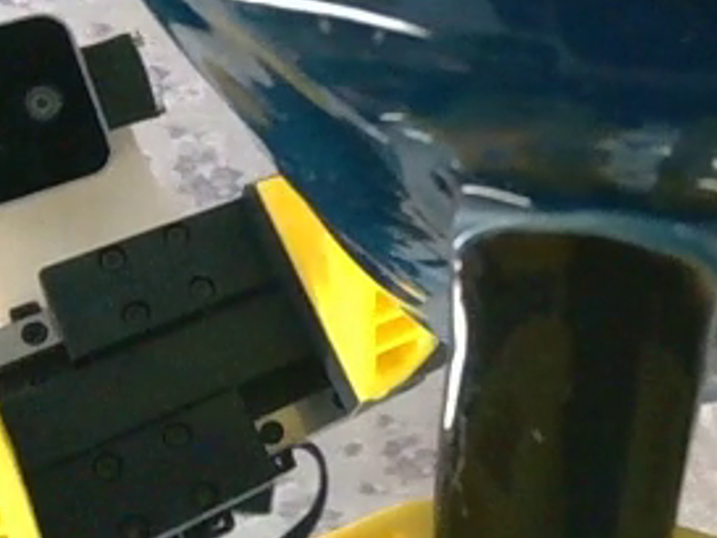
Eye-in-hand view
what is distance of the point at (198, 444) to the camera 24.7 centimetres
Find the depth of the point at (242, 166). 75.0 centimetres
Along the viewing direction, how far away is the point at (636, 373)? 5.2 centimetres
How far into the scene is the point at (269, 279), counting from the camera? 25.9 centimetres
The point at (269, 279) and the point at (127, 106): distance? 5.9 centimetres
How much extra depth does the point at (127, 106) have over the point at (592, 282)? 22.0 centimetres
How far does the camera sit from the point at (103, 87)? 26.8 centimetres
